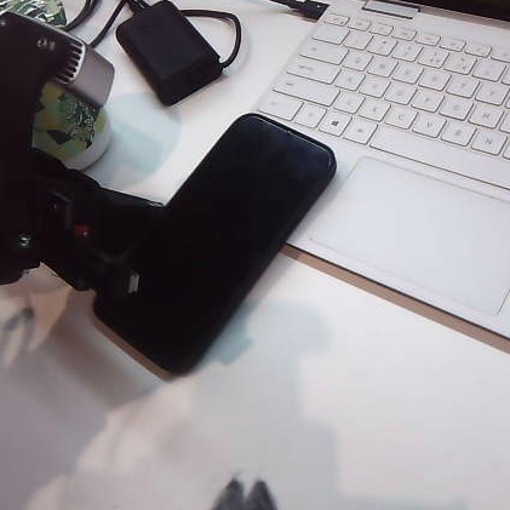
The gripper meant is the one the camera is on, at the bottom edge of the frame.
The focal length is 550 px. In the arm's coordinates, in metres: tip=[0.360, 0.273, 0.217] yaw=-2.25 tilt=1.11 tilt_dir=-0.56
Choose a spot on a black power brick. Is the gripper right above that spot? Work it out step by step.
Black power brick: at (170, 50)
Spot straight below the gripper: below the image
Gap right in the image ≈ -0.130 m
Gap up in the image ≈ 0.341 m
Image right, in the arm's axes = (cos(yaw), sin(yaw)) = (cos(-2.25), sin(-2.25)) = (-0.628, -0.778)
Image up, in the arm's axes = (-sin(yaw), cos(yaw)) = (0.778, -0.628)
Move = gap right · image right + gap up · image up = -0.130 · (-0.628, -0.778) + 0.341 · (0.778, -0.628) = (0.347, -0.113) m
New position = tip + move = (0.360, 0.273) + (0.347, -0.113) = (0.707, 0.160) m
Length of the move = √(0.347² + (-0.113)²) = 0.365 m
Lined up (within 0.02 m)? 0.365 ≥ 0.02, so no
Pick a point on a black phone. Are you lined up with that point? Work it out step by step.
Black phone: at (229, 223)
Spot straight below the gripper: below the image
Gap right in the image ≈ -0.073 m
Gap up in the image ≈ 0.181 m
Image right, in the arm's axes = (cos(yaw), sin(yaw)) = (cos(-2.25), sin(-2.25)) = (-0.628, -0.778)
Image up, in the arm's axes = (-sin(yaw), cos(yaw)) = (0.778, -0.628)
Move = gap right · image right + gap up · image up = -0.073 · (-0.628, -0.778) + 0.181 · (0.778, -0.628) = (0.187, -0.057) m
New position = tip + move = (0.360, 0.273) + (0.187, -0.057) = (0.547, 0.216) m
Length of the move = √(0.187² + (-0.057)²) = 0.195 m
Lined up (within 0.02 m)? 0.195 ≥ 0.02, so no
